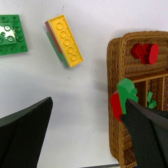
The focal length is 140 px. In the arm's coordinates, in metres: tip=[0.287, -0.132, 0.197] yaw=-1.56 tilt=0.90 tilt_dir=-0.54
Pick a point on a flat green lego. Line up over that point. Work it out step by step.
Flat green lego: pixel (3, 35)
Where the gripper would land: (45, 79)
Offset right in the picture ≈ -0.072 m
Offset up in the picture ≈ 0.081 m
Picture right, in the arm's axes = (cos(yaw), sin(yaw)) = (cos(-1.56), sin(-1.56)) = (0.011, -1.000)
Picture up, in the arm's axes = (-sin(yaw), cos(yaw)) = (1.000, 0.011)
Move = offset right · picture right + offset up · picture up = -0.072 · (0.011, -1.000) + 0.081 · (1.000, 0.011) = (0.080, 0.073) m
New position = tip + move = (0.287, -0.132) + (0.080, 0.073) = (0.367, -0.059) m
Distance to move = √(0.080² + 0.073²) = 0.108 m
Lined up before moving (within 0.02 m)? 0.108 ≥ 0.02, so no
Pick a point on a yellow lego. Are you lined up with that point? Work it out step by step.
Yellow lego: pixel (65, 40)
Where the gripper would land: (45, 79)
Offset right in the picture ≈ 0.030 m
Offset up in the picture ≈ 0.081 m
Picture right, in the arm's axes = (cos(yaw), sin(yaw)) = (cos(-1.56), sin(-1.56)) = (0.011, -1.000)
Picture up, in the arm's axes = (-sin(yaw), cos(yaw)) = (1.000, 0.011)
Move = offset right · picture right + offset up · picture up = 0.030 · (0.011, -1.000) + 0.081 · (1.000, 0.011) = (0.081, -0.029) m
New position = tip + move = (0.287, -0.132) + (0.081, -0.029) = (0.368, -0.161) m
Distance to move = √(0.081² + (-0.029)²) = 0.086 m
Lined up (within 0.02 m)? 0.086 ≥ 0.02, so no
